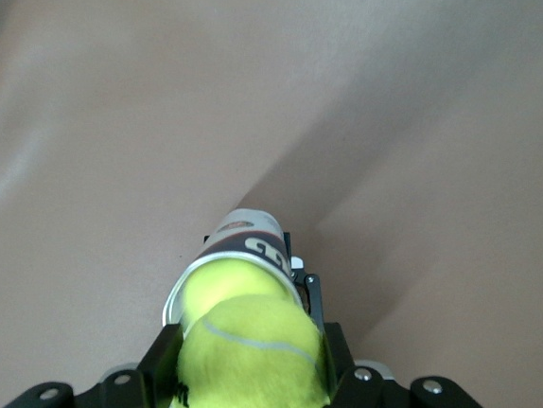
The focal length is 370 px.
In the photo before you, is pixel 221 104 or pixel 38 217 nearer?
pixel 221 104

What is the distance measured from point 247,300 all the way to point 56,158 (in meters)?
0.359

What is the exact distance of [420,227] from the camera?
0.397 meters

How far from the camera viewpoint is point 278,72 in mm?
378

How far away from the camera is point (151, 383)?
0.386 ft

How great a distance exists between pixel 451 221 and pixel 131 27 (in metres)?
0.396

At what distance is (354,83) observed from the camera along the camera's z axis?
0.374 meters

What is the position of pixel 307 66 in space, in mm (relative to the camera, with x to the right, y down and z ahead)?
(37, -141, 375)

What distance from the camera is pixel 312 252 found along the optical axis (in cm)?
41.0

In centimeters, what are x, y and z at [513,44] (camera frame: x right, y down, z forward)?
(23.9, -15.8, 35.5)

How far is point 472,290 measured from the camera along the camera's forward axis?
406 millimetres

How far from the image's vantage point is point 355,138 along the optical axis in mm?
384

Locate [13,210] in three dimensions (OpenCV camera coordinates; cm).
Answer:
(-30.0, 0.8, 42.6)

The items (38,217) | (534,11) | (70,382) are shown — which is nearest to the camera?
(534,11)

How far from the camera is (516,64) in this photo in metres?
0.358

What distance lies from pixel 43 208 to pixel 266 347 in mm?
398

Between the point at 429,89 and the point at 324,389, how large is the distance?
335 millimetres

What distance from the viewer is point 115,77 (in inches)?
15.37

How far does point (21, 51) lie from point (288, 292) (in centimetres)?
40.3

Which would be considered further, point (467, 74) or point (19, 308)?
point (19, 308)

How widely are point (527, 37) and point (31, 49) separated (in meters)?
0.508

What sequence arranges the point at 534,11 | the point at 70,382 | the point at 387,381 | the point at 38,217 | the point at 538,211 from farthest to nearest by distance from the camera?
the point at 70,382, the point at 38,217, the point at 538,211, the point at 534,11, the point at 387,381
